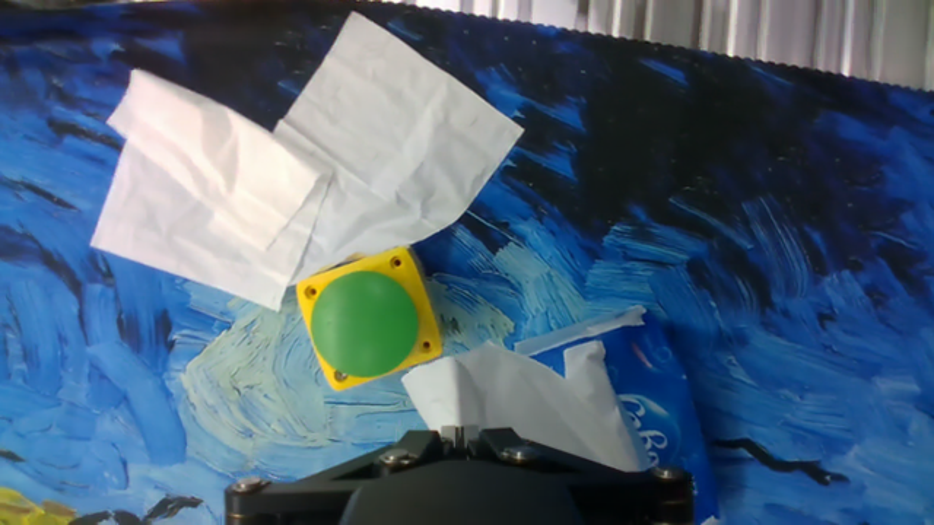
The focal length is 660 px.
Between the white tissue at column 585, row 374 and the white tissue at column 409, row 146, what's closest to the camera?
the white tissue at column 585, row 374
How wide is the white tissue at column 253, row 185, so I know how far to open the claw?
2.5 in
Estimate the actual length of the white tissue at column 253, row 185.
5.4 in
